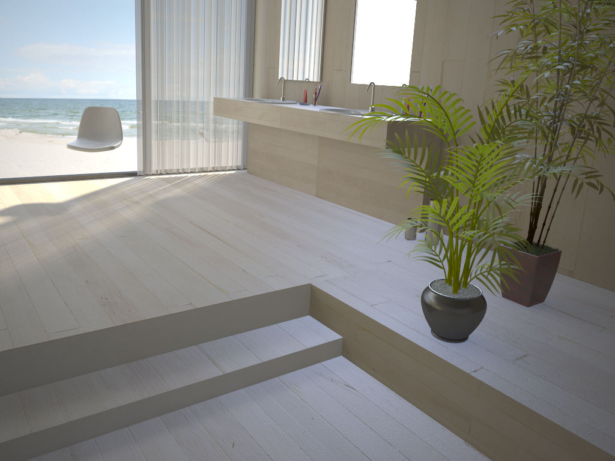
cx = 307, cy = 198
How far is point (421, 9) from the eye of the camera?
12.0ft

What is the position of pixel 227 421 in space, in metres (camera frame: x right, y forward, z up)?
(-0.30, 1.99, -0.83)

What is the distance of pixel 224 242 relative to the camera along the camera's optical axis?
324 cm

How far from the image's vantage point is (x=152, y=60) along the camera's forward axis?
4862 millimetres

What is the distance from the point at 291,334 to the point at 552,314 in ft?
3.97

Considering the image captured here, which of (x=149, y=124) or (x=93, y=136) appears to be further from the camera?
(x=149, y=124)

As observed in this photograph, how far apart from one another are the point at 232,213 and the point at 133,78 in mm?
11750

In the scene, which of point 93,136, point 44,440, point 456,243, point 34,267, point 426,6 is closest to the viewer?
point 44,440

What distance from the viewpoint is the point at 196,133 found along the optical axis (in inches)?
205

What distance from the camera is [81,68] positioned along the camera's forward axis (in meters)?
13.8

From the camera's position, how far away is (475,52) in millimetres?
3345

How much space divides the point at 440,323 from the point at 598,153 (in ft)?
4.70

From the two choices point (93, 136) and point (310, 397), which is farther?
point (93, 136)

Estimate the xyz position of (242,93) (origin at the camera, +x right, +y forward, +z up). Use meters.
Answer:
(-0.67, 5.43, 1.07)

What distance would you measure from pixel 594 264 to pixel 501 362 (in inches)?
47.8

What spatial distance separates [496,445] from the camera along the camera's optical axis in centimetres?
184

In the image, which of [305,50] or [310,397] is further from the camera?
[305,50]

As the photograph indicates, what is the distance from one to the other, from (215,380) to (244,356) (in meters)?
0.19

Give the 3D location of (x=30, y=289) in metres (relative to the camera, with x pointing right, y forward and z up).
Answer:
(-1.26, 2.41, -0.41)

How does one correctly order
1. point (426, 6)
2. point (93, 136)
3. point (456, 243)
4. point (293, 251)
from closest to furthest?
point (456, 243) < point (293, 251) < point (426, 6) < point (93, 136)

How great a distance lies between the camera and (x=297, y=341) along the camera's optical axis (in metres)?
2.43

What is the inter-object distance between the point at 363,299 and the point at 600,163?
146 centimetres

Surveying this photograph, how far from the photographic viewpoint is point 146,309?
7.46 ft
